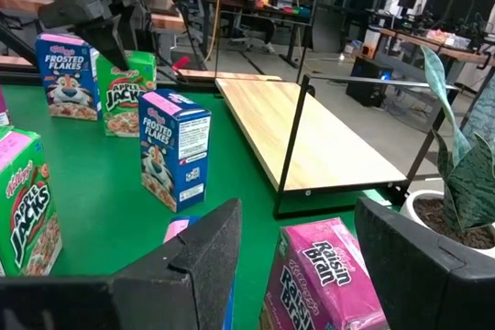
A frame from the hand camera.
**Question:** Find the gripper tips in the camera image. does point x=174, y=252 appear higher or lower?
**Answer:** lower

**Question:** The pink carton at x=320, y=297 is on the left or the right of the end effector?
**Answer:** right

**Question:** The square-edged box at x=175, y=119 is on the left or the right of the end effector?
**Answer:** left

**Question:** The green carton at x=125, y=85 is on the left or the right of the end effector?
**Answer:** left

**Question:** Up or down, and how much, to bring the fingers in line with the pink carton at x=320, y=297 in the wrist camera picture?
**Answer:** down: 5.8 centimeters

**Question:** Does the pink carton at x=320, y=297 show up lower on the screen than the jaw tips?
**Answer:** yes

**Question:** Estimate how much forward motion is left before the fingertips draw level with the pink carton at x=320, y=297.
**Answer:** about 1.9 centimeters

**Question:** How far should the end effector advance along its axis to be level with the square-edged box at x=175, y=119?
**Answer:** about 18.5 centimeters

